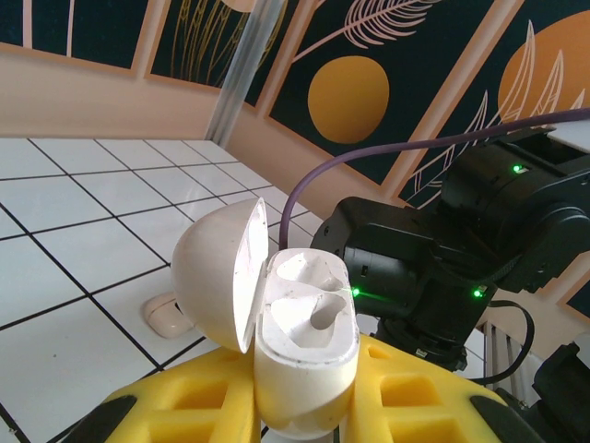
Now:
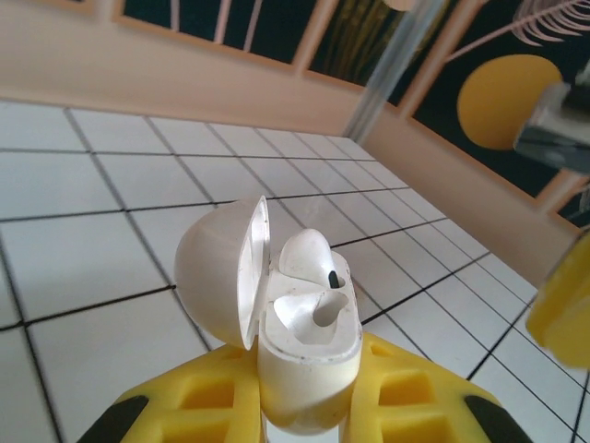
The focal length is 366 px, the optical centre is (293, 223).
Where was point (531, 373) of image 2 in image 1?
hidden
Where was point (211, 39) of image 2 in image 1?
[19, 43]
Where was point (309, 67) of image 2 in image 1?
[151, 71]
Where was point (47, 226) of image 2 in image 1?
out of view
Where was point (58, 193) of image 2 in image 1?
out of view
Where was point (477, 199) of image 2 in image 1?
[334, 190]
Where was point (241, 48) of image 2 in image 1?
[63, 53]
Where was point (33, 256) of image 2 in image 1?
out of view
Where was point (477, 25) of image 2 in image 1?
[313, 28]
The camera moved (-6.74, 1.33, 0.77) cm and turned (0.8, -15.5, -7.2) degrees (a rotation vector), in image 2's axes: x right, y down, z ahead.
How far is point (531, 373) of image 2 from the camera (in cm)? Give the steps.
Match in image 1: hidden, so can't triangulate
Estimated depth ≈ 41.9 cm
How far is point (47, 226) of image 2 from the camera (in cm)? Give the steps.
Match in image 1: out of view, so can't triangulate
Estimated depth ≈ 29.2 cm
